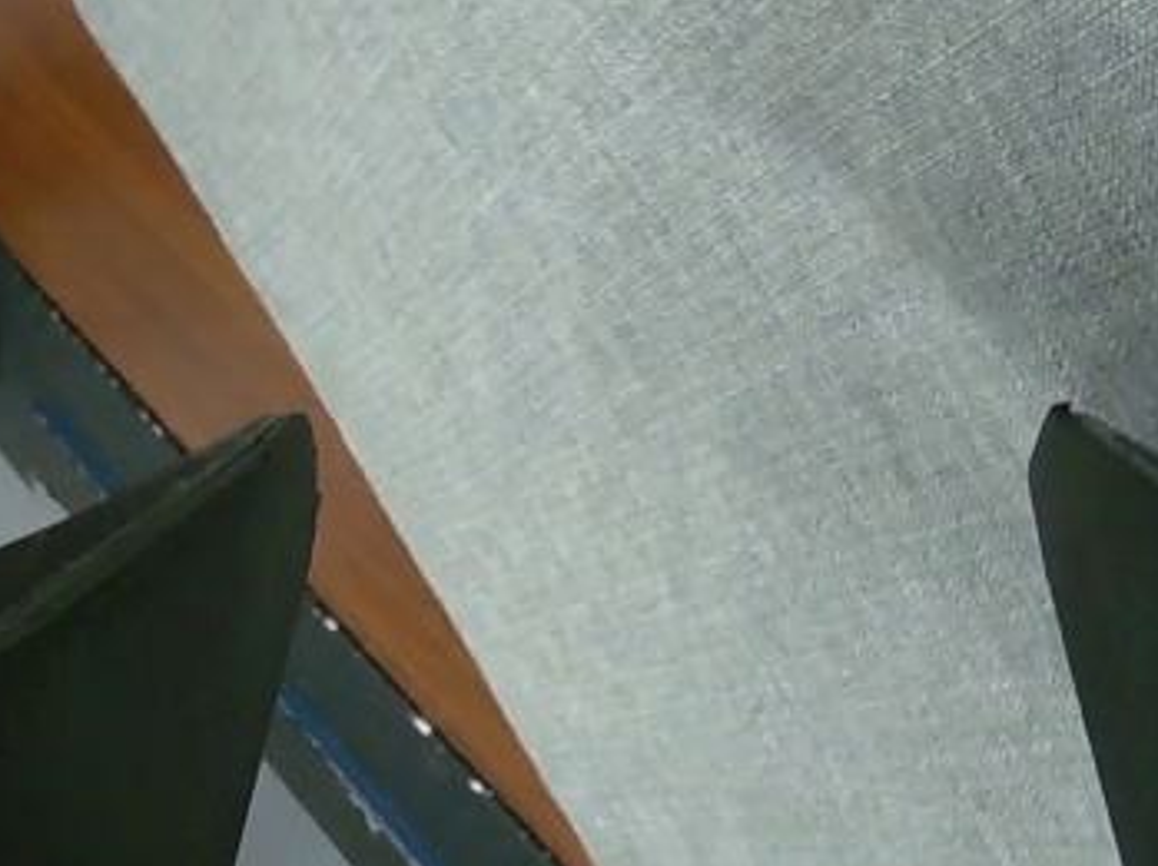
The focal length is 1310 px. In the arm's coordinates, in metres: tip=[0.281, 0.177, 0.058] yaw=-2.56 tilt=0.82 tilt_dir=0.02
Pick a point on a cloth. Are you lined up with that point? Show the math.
Cloth: at (698, 44)
Spot straight below the gripper: (902, 293)
Error right in the image ≈ -0.037 m
Error up in the image ≈ 0.028 m
Image right, in the arm's axes = (cos(yaw), sin(yaw)) = (cos(-2.56), sin(-2.56)) = (-0.836, -0.549)
Image up, in the arm's axes = (-sin(yaw), cos(yaw)) = (0.549, -0.836)
Move = error right * image right + error up * image up = -0.037 * (-0.836, -0.549) + 0.028 * (0.549, -0.836) = (0.046, -0.003) m
New position = tip + move = (0.281, 0.177) + (0.046, -0.003) = (0.327, 0.174) m
Distance to move = sqrt(0.046^2 + (-0.003)^2) = 0.046 m
Lined up (within 0.02 m)? 0.046 >= 0.02, so no
